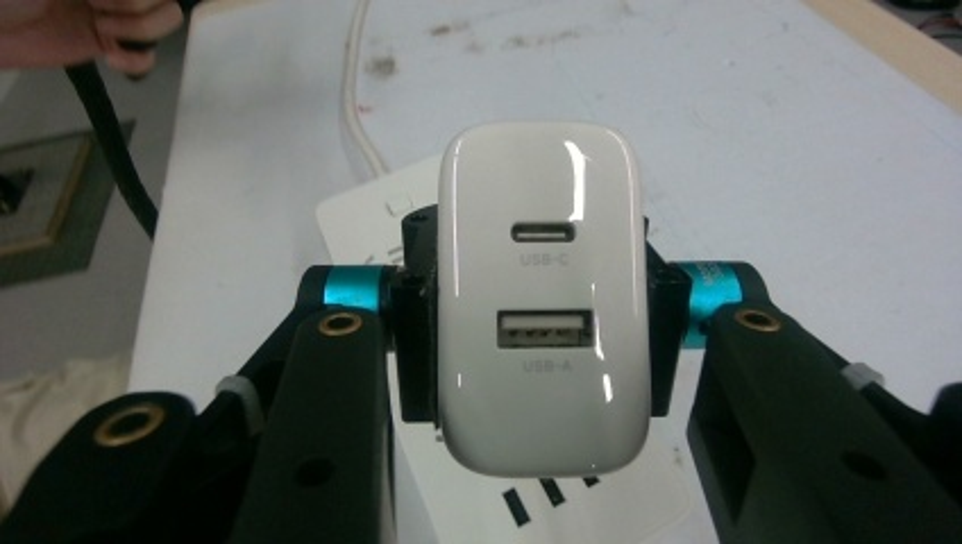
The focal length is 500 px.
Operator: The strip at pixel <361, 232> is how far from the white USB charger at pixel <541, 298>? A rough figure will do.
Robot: 0.19 metres.
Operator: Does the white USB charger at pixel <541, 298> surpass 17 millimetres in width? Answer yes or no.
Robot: Yes.
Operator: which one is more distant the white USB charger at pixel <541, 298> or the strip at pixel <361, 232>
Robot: The strip.
